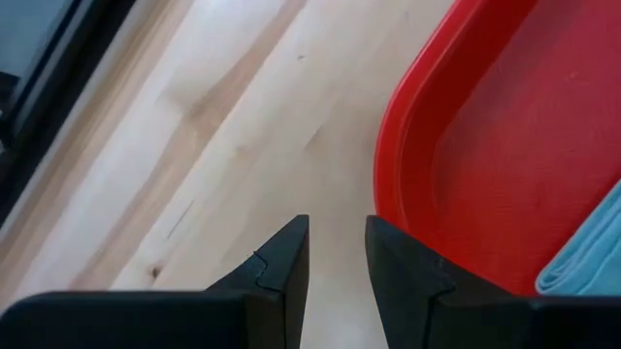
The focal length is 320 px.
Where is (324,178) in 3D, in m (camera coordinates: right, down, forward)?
(0.005, 0.001, 0.144)

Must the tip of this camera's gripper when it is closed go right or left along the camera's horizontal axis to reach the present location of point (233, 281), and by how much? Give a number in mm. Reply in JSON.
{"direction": "left", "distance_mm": 26}

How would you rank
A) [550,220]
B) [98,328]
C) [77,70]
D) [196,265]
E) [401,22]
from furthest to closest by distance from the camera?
1. [77,70]
2. [196,265]
3. [401,22]
4. [550,220]
5. [98,328]

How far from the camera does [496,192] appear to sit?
0.119 meters

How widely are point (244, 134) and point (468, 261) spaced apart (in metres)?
0.115

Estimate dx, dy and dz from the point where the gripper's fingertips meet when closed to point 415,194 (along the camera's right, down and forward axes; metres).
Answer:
(0.030, -0.013, 0.013)

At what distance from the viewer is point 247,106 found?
15.8 centimetres

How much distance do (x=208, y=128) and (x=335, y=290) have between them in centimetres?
10.3

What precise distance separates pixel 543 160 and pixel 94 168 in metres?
0.227

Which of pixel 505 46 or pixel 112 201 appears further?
pixel 112 201

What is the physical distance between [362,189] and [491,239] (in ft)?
0.176

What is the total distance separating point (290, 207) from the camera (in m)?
0.148

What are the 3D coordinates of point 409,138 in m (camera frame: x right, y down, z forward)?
(0.037, -0.015, 0.119)

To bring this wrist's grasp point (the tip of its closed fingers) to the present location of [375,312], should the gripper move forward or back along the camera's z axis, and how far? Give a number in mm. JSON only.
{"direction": "forward", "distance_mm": 24}

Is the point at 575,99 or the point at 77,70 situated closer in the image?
the point at 575,99

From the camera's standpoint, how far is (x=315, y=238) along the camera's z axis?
0.470 feet

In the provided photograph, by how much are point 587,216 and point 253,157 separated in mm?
136

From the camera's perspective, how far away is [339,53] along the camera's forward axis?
0.477ft

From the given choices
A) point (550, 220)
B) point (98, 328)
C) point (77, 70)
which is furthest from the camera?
point (77, 70)

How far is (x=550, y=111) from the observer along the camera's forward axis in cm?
11.6

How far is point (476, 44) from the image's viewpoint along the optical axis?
117 millimetres

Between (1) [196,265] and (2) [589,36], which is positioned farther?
(1) [196,265]

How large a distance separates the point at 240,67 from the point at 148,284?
12.6 cm

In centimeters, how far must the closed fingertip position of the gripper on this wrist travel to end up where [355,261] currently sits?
3.4

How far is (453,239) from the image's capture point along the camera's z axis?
0.123 meters

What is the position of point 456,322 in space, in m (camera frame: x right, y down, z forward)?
(0.024, 0.024, 0.051)

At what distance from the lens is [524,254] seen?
115 mm
